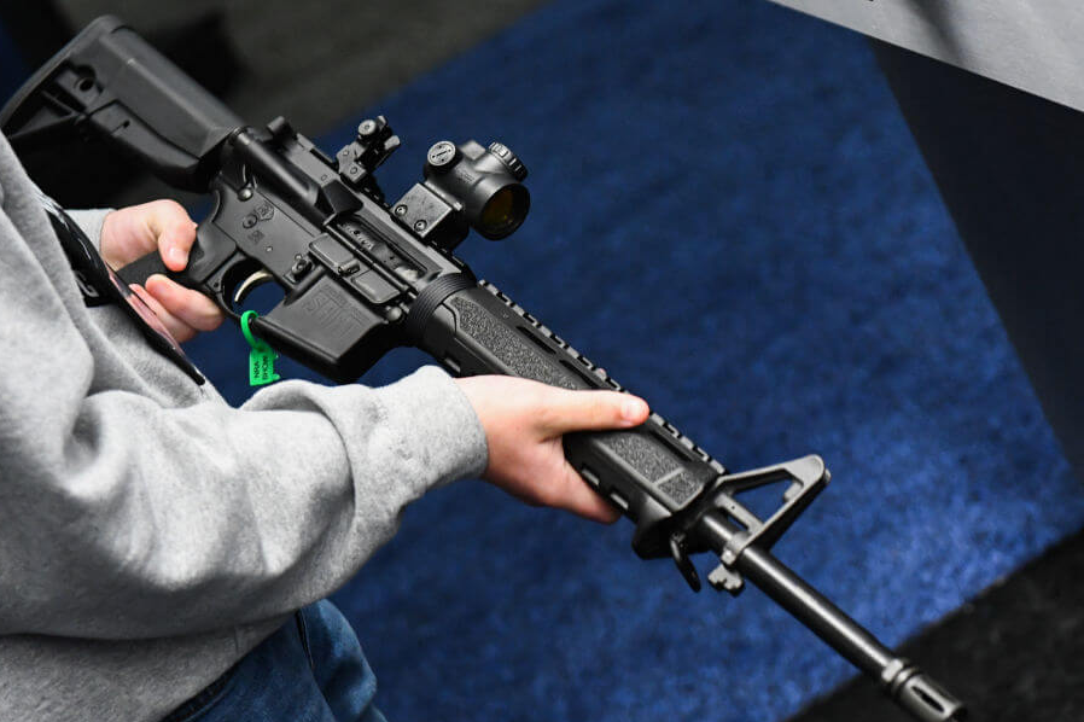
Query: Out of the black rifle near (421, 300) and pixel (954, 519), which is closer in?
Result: The black rifle near (421, 300).
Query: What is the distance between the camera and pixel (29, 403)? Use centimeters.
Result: 105 cm.
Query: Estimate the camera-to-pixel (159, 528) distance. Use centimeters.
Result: 112 cm.
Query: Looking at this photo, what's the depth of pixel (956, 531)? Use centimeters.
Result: 192 cm.
